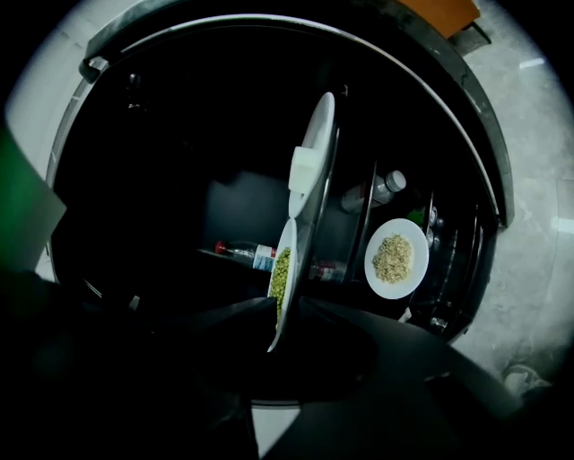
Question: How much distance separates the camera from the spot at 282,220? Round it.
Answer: Around 36 cm.

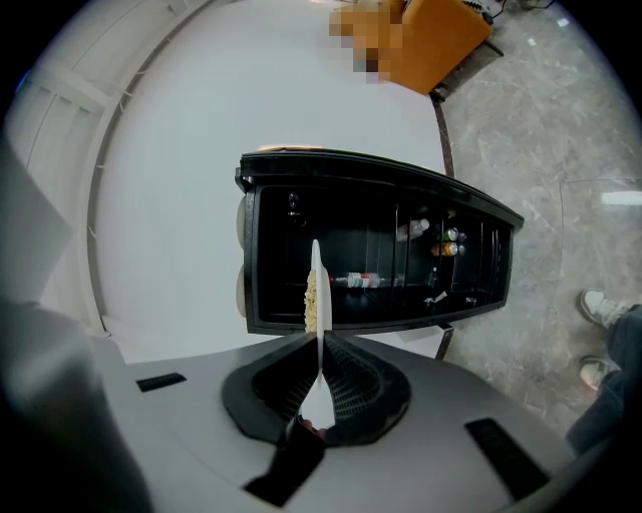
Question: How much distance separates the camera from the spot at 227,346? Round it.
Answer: Around 68 cm.

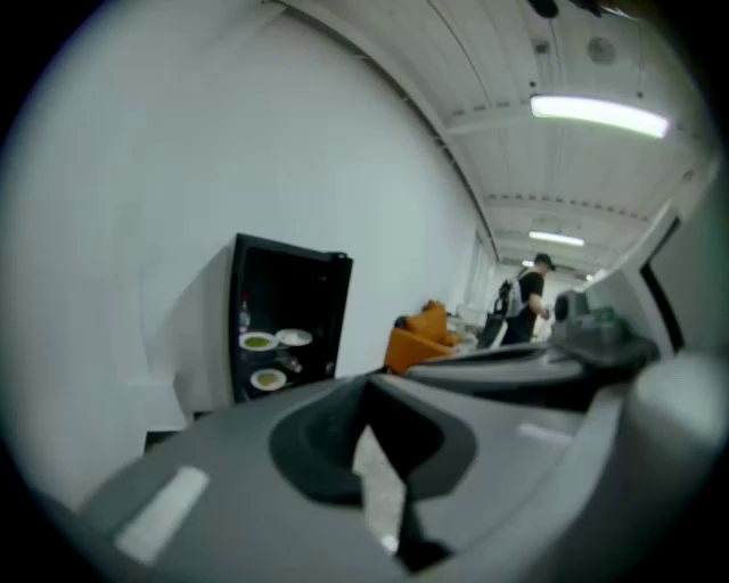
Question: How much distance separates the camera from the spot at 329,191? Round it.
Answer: Around 92 cm.

